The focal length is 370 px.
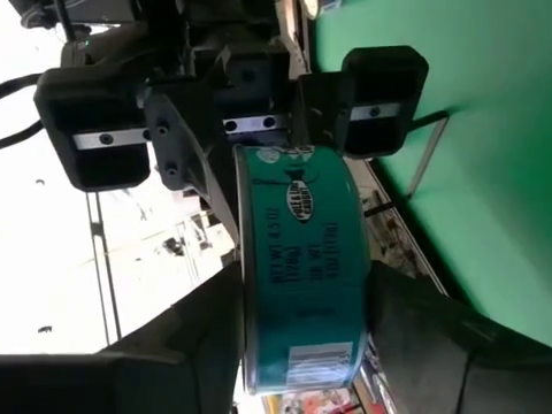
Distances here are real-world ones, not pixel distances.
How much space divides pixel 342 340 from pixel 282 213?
0.036 meters

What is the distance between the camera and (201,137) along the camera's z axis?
147 mm

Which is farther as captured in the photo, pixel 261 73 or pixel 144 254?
pixel 144 254

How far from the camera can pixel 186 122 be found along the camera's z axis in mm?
149

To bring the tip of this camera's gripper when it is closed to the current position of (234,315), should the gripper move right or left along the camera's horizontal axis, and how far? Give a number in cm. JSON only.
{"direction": "left", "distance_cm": 1.8}

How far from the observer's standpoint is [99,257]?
3.001 meters

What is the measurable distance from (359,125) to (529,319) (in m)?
0.330

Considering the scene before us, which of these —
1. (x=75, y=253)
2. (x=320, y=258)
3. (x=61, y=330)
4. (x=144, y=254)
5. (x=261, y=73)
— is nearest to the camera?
(x=320, y=258)

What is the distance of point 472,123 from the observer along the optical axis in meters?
0.362

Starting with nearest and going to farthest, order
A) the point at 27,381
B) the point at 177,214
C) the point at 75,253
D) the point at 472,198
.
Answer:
the point at 27,381, the point at 472,198, the point at 75,253, the point at 177,214

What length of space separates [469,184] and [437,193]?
75 millimetres

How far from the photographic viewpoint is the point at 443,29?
35.1 centimetres

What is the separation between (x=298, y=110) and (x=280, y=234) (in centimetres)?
10.5

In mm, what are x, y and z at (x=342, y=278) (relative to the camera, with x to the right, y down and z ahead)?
(17, 18, 94)

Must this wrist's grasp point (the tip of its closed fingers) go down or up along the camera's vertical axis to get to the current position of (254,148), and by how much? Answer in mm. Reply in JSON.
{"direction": "up", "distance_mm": 37}

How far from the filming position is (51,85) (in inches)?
6.11

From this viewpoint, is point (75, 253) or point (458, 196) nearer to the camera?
point (458, 196)

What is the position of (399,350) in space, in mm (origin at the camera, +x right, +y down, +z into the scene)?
(27, 31, 81)

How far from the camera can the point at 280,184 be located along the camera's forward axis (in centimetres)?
10.0

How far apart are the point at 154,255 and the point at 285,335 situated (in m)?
4.051

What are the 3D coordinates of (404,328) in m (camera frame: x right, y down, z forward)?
(0.027, 0.026, 0.078)

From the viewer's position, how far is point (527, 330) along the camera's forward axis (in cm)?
40.1

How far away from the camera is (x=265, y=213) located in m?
0.096

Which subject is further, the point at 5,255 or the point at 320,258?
the point at 5,255

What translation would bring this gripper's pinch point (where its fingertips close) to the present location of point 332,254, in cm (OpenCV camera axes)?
(0.5, -0.8, -1.5)

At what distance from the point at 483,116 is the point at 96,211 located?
3262mm

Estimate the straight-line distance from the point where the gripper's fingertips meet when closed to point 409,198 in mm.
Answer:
495
